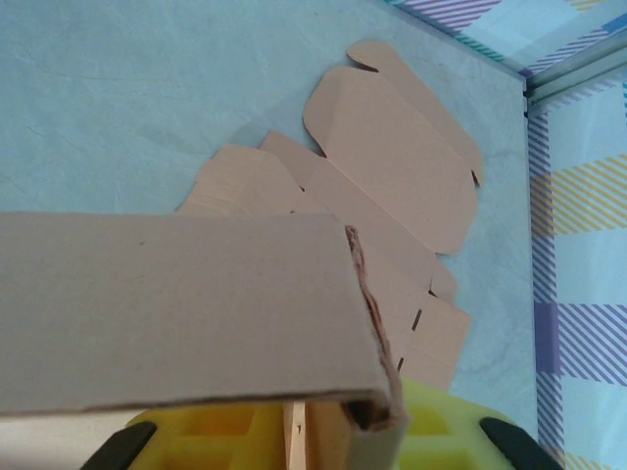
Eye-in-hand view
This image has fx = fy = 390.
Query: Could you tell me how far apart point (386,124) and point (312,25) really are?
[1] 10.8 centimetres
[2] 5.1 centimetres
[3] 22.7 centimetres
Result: 1
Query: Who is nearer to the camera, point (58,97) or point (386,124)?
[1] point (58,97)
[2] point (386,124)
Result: 1
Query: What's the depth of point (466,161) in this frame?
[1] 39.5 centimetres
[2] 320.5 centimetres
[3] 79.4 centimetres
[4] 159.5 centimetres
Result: 1
